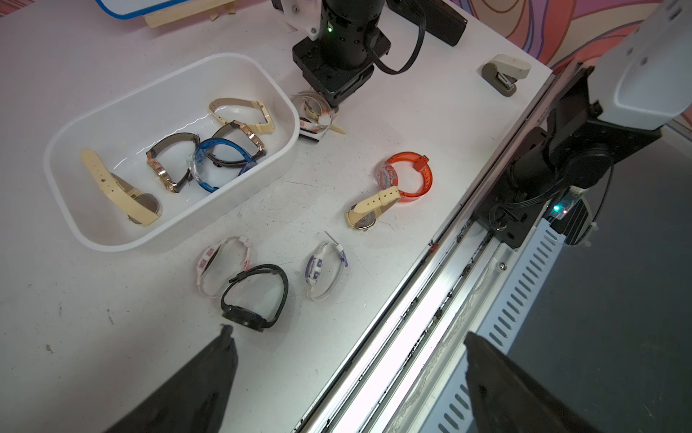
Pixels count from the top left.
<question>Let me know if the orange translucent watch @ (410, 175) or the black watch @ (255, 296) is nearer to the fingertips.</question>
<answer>The black watch</answer>
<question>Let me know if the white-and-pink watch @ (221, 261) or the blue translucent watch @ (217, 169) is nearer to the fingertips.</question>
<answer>The white-and-pink watch</answer>
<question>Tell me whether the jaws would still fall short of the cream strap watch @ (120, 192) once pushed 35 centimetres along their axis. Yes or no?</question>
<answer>No</answer>
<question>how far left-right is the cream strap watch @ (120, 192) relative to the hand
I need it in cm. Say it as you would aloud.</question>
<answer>Twenty-four centimetres left</answer>
